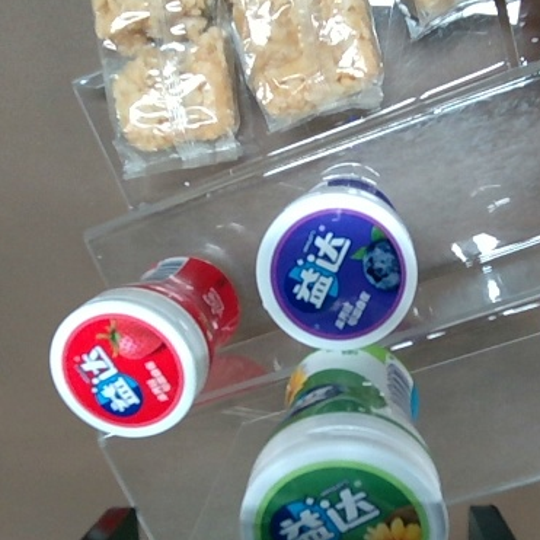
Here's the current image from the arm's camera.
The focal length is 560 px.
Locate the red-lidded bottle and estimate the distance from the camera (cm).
(124, 366), 20.3 centimetres

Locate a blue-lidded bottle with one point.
(338, 278)

